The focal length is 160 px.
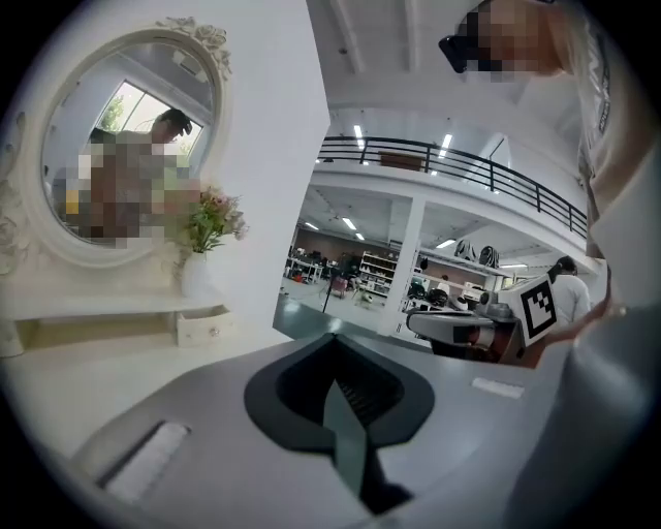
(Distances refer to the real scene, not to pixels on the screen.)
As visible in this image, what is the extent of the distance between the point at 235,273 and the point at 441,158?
3751 millimetres

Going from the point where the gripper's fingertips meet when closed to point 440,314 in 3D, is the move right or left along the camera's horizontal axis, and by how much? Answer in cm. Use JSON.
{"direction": "right", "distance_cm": 13.4}

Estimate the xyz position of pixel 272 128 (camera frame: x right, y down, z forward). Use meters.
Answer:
(-0.252, -0.560, 0.513)

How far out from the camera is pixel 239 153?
42.8cm

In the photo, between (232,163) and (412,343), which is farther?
(412,343)

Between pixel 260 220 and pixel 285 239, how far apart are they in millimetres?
246

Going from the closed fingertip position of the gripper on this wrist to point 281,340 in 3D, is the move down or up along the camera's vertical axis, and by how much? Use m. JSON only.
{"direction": "down", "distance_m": 0.197}

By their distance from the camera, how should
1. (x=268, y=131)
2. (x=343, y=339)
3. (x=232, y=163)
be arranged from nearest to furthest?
1. (x=343, y=339)
2. (x=232, y=163)
3. (x=268, y=131)

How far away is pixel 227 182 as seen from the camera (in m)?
0.43

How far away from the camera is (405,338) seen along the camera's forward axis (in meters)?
2.49

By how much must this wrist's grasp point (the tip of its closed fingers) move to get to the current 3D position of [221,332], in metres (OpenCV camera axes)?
(-0.299, 0.133, 0.230)

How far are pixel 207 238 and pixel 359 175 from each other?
2830mm

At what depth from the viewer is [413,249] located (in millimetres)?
2283

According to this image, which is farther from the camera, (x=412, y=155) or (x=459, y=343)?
(x=412, y=155)

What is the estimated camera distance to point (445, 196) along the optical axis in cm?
210.7

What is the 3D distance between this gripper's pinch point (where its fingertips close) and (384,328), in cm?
267.6

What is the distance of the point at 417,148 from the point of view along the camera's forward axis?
249.8 cm

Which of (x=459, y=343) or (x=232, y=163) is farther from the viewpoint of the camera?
(x=232, y=163)

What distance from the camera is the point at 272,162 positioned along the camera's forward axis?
1.957 feet

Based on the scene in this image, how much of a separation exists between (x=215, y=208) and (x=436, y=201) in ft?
9.27

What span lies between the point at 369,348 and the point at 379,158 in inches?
136.91

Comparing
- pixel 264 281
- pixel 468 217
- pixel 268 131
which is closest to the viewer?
pixel 268 131

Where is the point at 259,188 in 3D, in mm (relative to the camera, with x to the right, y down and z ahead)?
(-304, -308, 587)

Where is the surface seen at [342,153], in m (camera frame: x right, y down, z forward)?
(0.221, -2.327, 2.953)

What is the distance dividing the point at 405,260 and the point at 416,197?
106.0 cm

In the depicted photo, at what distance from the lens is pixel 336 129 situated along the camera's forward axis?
13.196 feet

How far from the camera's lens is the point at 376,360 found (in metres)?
0.07
